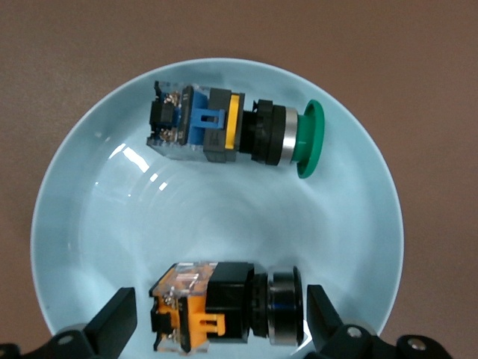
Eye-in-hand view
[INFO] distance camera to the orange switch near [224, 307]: 0.121m.
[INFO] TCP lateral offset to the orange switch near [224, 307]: Right: 0.003m.
